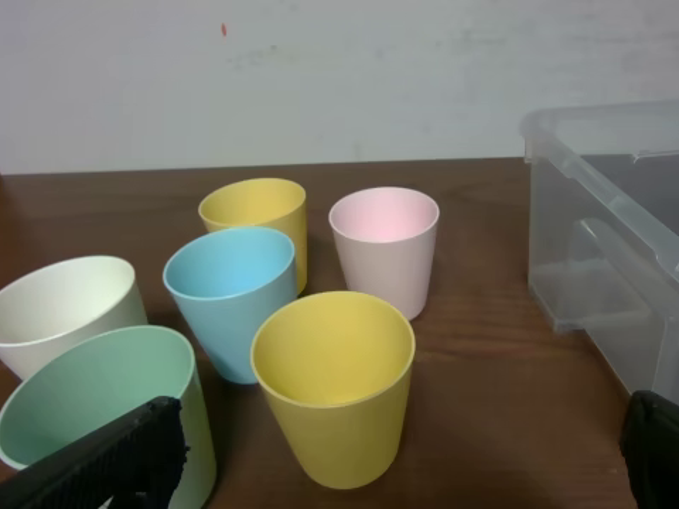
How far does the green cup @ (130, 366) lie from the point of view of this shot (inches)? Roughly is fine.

Maybe 9 in.

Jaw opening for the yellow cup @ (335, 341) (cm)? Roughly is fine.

Looks like 7 cm.

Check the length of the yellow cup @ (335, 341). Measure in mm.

Looks like 98 mm.

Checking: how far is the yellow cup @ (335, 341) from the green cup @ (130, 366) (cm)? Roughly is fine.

~10 cm

